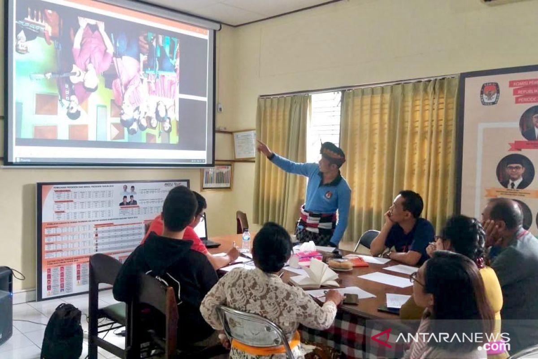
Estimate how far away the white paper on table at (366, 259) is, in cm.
267.8
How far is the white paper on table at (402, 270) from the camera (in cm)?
246.1
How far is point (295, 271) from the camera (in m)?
2.395
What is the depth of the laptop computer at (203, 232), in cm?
352.7
